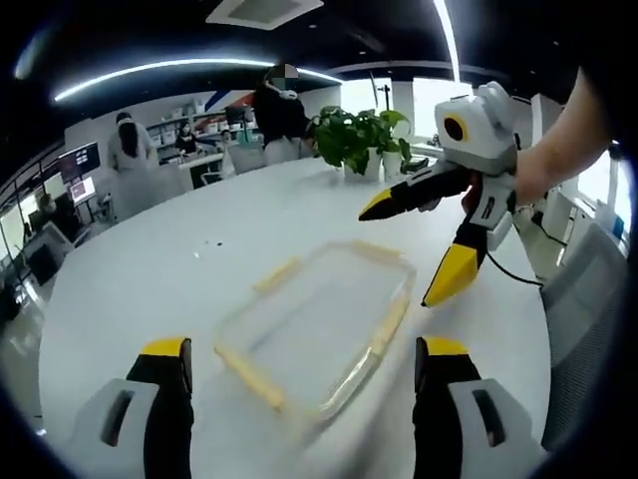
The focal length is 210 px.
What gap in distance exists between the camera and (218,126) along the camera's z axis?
4.529 m

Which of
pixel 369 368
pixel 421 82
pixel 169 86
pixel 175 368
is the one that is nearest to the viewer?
pixel 175 368

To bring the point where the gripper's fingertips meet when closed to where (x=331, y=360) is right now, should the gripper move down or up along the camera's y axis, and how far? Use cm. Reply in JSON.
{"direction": "down", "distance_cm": 6.7}

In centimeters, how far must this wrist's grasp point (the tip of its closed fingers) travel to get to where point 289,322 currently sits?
11.6

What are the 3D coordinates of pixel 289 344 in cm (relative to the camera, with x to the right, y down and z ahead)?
(-2.4, 10.8, 20.3)

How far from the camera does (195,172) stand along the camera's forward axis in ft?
8.062

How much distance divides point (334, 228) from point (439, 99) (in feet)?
19.510

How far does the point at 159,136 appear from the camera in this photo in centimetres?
346.7

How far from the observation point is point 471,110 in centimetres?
11.7

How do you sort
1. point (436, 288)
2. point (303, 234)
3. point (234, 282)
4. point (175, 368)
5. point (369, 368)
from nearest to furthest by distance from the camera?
point (175, 368), point (436, 288), point (369, 368), point (234, 282), point (303, 234)

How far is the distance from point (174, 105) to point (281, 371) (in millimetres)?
5816

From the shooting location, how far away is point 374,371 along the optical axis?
0.167 metres

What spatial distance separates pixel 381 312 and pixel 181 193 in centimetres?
129.5

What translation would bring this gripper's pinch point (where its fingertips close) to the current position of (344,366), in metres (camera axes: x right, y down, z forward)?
(0.034, 0.070, 0.052)

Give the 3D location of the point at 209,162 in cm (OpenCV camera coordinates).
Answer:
(-145.4, -112.6, 261.1)

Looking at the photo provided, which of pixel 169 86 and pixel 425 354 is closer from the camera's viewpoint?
pixel 425 354

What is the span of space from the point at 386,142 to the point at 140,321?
0.828m

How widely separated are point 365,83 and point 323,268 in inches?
248.00

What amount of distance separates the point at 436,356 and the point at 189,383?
0.118 meters

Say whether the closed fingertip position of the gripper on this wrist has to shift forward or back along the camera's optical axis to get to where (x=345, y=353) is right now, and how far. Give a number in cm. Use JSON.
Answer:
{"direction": "forward", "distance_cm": 6.5}

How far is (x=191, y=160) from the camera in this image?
3168mm

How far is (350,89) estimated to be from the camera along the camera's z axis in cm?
483.9

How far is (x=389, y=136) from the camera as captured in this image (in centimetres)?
65.3

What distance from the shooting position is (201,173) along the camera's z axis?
2.542m

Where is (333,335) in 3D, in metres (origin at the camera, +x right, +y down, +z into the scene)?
(0.023, 0.101, 0.210)

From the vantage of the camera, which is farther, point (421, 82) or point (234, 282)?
point (421, 82)

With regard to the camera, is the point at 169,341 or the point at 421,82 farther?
the point at 421,82
